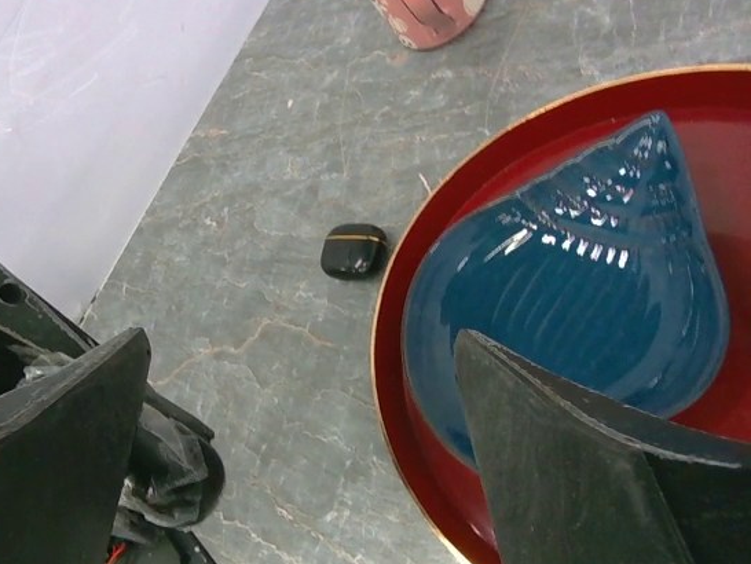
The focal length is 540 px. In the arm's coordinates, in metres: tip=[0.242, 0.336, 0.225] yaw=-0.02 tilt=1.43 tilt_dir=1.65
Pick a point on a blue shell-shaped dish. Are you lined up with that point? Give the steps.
Blue shell-shaped dish: pixel (583, 270)
Where the gripper would land if lowered straight down: (528, 460)
Offset right in the picture ~ 0.056 m
Offset up in the picture ~ 0.088 m
Picture right, in the arm's axes = (cos(yaw), sin(yaw)) = (cos(-0.02), sin(-0.02)) = (1.000, -0.020)
Picture up, in the arm's axes = (-sin(yaw), cos(yaw)) = (0.020, 1.000)
Move = offset right * picture right + offset up * picture up = 0.056 * (1.000, -0.020) + 0.088 * (0.020, 1.000) = (0.058, 0.087) m
Target = tip + move = (0.242, 0.336) + (0.058, 0.087) = (0.300, 0.423) m
Distance to move = sqrt(0.058**2 + 0.087**2) = 0.105 m
Lined up (within 0.02 m)? 0.105 >= 0.02, so no
